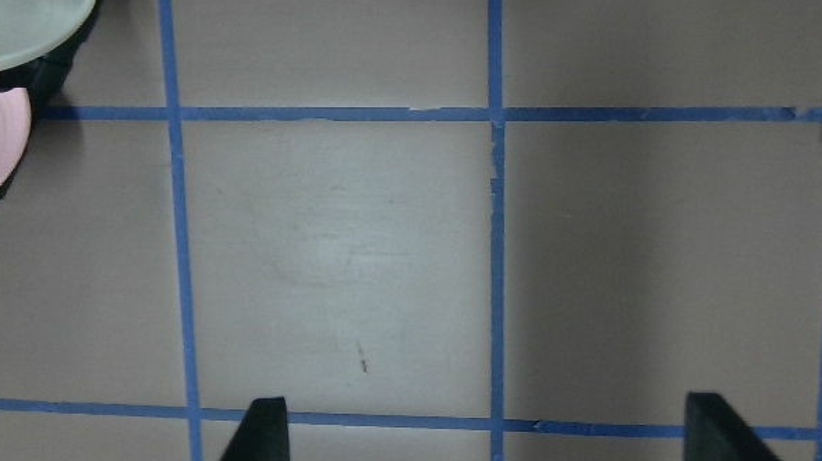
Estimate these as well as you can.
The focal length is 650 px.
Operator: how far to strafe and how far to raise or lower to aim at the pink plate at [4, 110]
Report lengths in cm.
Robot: I'd say 31.3 cm to the left and 7.0 cm up.
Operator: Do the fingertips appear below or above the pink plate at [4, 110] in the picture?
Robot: In the picture, the fingertips are below the pink plate at [4, 110].
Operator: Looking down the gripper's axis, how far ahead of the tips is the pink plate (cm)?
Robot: Looks like 29.7 cm.
